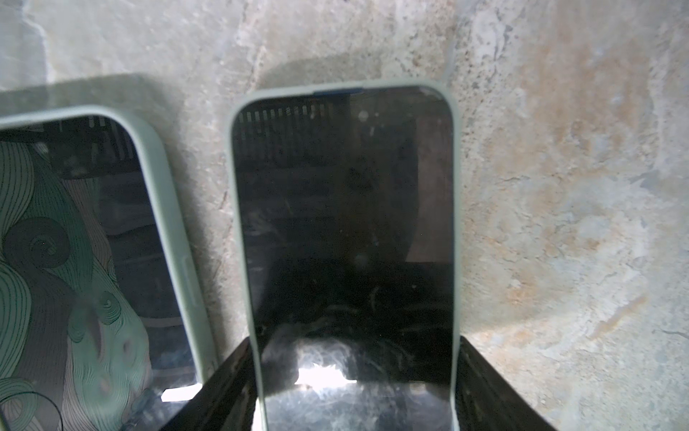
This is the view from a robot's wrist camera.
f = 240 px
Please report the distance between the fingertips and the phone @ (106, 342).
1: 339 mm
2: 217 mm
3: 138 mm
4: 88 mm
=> 4
